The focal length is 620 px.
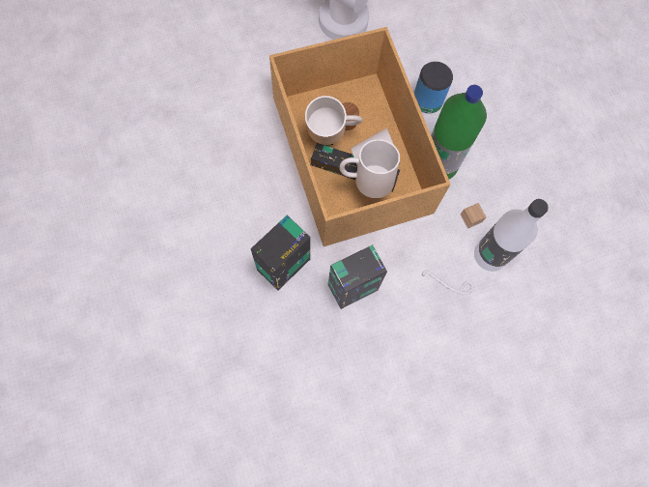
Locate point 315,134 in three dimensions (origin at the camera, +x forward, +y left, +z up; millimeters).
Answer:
(1292, 19, 227)

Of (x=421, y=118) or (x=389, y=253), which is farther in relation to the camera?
(x=389, y=253)

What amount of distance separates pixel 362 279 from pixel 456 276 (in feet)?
0.909

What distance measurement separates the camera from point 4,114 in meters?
1.413

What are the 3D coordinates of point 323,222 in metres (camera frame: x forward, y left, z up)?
(1.225, 0.003, 0.041)

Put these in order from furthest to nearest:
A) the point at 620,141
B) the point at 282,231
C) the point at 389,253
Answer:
the point at 620,141, the point at 389,253, the point at 282,231

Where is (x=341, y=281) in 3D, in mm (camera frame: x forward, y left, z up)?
(1154, -32, -71)

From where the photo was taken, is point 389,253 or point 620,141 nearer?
point 389,253

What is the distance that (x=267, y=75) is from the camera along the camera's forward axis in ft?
4.800

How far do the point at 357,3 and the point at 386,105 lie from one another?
0.235 m

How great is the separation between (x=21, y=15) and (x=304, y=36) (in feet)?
2.184

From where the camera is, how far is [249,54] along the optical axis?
1.479m

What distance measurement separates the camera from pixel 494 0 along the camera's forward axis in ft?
5.078

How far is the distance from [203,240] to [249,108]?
0.331 m

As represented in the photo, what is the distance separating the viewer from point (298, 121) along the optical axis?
1.427 metres

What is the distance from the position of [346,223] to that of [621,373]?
665 mm

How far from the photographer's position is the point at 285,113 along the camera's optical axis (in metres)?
1.306

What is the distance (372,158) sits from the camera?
1276 mm

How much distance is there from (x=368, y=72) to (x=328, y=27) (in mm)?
145

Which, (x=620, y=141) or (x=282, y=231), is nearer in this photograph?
(x=282, y=231)

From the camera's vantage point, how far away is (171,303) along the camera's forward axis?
129.7 cm

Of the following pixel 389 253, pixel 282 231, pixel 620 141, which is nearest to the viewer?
pixel 282 231

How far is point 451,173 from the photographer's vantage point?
1363 mm
